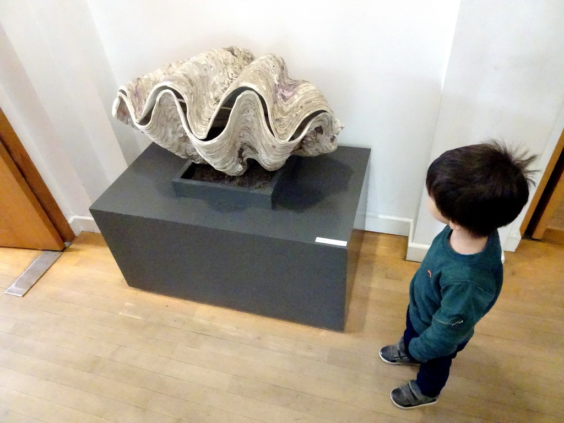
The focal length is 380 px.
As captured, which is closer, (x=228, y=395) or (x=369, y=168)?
(x=228, y=395)

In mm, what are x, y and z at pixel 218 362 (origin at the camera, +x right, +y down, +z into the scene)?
(-216, 512, 1273)

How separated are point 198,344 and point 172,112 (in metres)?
0.80

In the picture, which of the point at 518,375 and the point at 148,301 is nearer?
the point at 518,375

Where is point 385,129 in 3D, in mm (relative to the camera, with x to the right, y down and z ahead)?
(379, -299, 1372)

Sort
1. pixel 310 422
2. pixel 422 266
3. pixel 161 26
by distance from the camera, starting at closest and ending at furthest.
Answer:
pixel 422 266, pixel 310 422, pixel 161 26

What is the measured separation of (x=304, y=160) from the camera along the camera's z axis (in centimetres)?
137

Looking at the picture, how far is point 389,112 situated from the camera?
133cm

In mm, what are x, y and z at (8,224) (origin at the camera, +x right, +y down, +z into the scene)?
(-1201, 57, 1649)

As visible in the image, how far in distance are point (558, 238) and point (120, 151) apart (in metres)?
1.84

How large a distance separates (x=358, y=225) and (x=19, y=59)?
1307 millimetres

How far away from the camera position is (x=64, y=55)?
50.9 inches

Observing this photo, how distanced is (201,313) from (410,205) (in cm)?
94

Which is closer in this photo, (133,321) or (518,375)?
(518,375)

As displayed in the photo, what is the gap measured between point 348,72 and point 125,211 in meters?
0.87

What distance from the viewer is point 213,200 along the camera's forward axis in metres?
1.23

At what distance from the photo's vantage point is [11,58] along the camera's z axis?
50.7 inches

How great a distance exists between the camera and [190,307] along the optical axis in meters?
1.45

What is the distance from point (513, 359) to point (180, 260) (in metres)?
1.15

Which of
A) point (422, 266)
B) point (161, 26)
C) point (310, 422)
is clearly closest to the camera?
point (422, 266)

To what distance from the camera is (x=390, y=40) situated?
1.18 m

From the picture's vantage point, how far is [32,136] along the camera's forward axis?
1488 millimetres

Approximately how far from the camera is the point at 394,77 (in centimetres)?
125
